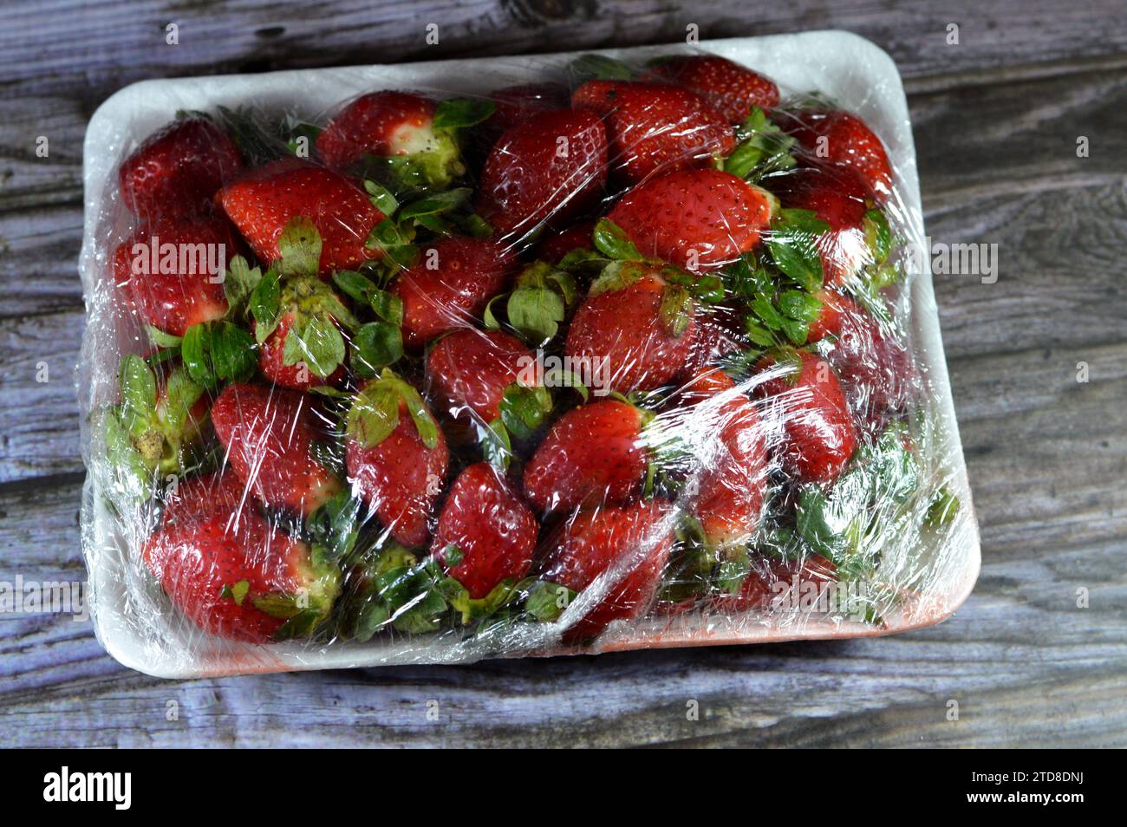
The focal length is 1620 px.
The styrofoam packaging tray seen at (x=336, y=86): more than 87 cm from the lens or not?
No.
The point at (x=1074, y=76): more than 32 cm from the lens or not?
Yes.
The green calyx seen at (x=153, y=418): more than 29 cm from the lens or not?
Yes.
The strawberry seen at (x=237, y=566): more than 20 cm from the lens or not?
Yes.
The point at (x=596, y=22): more than 30 cm from the lens or not?
Yes.
The point at (x=1035, y=598): more than 36 cm from the lens or not?
Yes.
The styrofoam packaging tray seen at (x=336, y=86) and the green calyx seen at (x=153, y=418): distance in centimetres? Tell me briefly.
Estimated: 12.4 cm.
the depth at the point at (x=478, y=13) in centimetres? Tell me briefly.
Around 52.6 cm.
